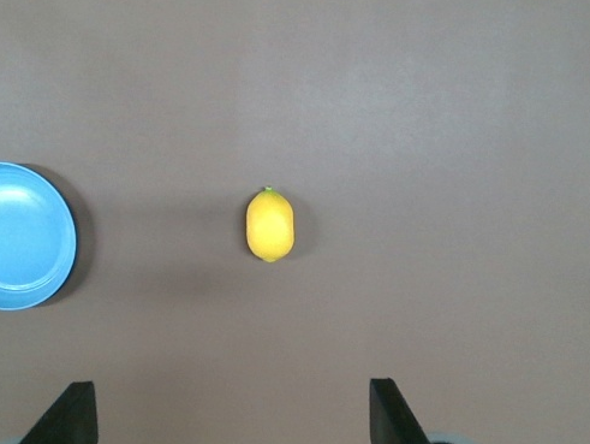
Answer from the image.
**From the camera, how far is pixel <192, 148>?**
Roughly 60.0 cm

**What's the range from the camera to pixel <112, 347>?**
Roughly 63.9 cm

**Could you estimate how far pixel <212, 176> is from the camera?**
Roughly 60.6 cm

**How far is pixel <148, 199> located from pixel <291, 7>?**
Roughly 30.6 cm

**Tell me how far into the scene pixel <148, 199> sits, measured from the camera.**
Roughly 60.9 cm

